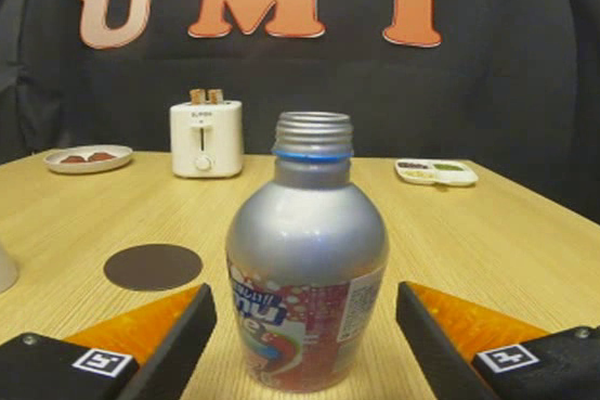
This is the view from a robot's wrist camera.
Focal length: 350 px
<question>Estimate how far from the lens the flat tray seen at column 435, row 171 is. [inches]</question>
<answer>26.9 in</answer>
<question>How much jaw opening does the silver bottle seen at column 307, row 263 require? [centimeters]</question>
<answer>6.9 cm</answer>
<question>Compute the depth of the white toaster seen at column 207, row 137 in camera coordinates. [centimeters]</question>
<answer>63.1 cm</answer>
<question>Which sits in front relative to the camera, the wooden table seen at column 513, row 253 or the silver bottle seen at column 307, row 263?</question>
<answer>the silver bottle</answer>
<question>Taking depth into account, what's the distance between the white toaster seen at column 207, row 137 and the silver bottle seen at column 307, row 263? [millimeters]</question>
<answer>536 mm</answer>
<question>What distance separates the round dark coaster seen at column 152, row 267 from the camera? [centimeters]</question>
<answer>31.5 cm</answer>
